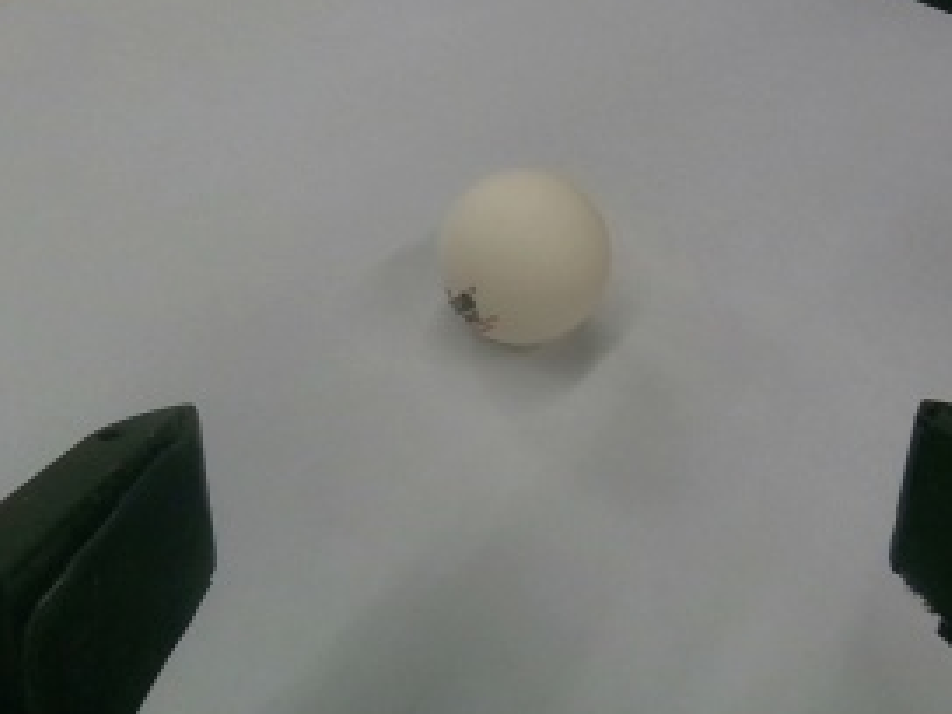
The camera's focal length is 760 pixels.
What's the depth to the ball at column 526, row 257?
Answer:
I'd say 0.159 m.
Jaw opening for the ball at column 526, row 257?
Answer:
Around 0.038 m, I'd say.
